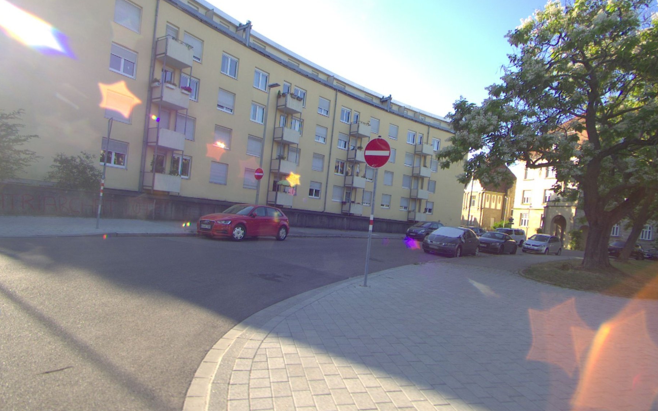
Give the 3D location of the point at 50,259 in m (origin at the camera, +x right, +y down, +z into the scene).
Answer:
(-5.23, 0.98, 6.80)

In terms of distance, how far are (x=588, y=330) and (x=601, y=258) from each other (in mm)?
9830

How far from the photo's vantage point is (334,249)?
45.9 ft

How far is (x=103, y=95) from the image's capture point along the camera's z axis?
2156cm

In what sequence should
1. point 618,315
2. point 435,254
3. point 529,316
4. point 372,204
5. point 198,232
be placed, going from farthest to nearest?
point 372,204
point 435,254
point 198,232
point 618,315
point 529,316

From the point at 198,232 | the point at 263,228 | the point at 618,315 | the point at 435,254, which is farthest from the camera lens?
the point at 435,254

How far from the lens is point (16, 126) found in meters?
16.8

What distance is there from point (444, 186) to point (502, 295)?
43.4 meters

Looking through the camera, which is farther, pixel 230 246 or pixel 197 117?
pixel 197 117

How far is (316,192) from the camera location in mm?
38076

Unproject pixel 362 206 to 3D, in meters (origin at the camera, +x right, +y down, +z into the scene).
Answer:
(3.96, 0.16, 41.39)

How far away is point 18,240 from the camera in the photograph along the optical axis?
899 centimetres

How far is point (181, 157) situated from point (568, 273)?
24198mm

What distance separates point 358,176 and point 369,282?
33.1 metres

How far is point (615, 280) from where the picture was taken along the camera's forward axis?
37.0 feet

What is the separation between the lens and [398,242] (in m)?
23.1

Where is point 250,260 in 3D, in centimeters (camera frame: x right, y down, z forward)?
(-202, 135, 919)

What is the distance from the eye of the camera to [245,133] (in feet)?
99.2

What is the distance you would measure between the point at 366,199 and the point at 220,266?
114 feet

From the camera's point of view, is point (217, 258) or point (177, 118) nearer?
point (217, 258)

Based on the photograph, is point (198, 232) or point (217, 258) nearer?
point (217, 258)

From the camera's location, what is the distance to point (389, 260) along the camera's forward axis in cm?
1320

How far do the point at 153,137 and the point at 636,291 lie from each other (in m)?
24.9
